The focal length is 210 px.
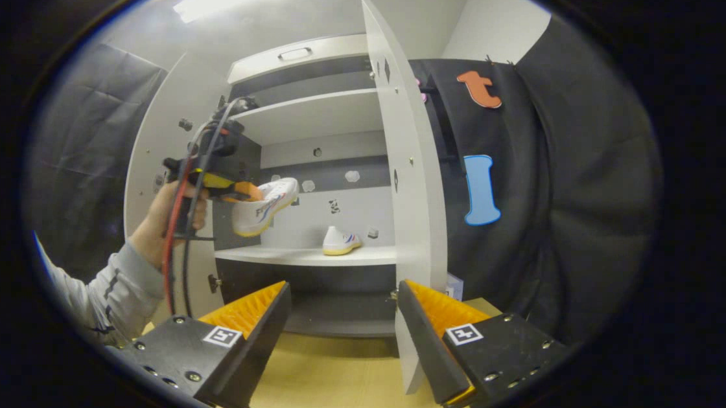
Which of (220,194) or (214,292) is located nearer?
(220,194)

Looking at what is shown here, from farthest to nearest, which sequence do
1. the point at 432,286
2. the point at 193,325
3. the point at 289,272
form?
the point at 289,272
the point at 432,286
the point at 193,325

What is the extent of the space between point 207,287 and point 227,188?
366mm

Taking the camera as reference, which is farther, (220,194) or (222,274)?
(222,274)

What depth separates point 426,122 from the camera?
16.4 centimetres

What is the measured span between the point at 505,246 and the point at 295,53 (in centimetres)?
116.9

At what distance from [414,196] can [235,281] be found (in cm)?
63.0

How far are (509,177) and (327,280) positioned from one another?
2.930 feet

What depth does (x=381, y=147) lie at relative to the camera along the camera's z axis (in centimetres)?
72.5

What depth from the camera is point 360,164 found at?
2.381 ft

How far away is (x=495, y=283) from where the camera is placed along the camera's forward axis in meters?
0.747

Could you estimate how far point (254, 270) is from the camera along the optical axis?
2.136ft

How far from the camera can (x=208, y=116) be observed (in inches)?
16.15

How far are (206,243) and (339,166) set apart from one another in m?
0.528

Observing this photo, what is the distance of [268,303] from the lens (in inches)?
4.21

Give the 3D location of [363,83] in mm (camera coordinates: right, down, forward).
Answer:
(14, -486, 625)

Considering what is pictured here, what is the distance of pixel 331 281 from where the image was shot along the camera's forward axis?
69.6 cm

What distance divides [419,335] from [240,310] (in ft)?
0.339

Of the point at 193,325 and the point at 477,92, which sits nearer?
the point at 193,325

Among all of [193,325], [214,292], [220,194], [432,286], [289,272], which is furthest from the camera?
[289,272]

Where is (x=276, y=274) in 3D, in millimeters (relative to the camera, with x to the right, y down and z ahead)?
(-315, 301, 684)

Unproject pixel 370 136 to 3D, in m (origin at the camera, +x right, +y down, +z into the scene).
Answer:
(0.031, -0.283, 0.731)

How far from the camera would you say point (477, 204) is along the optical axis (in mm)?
770
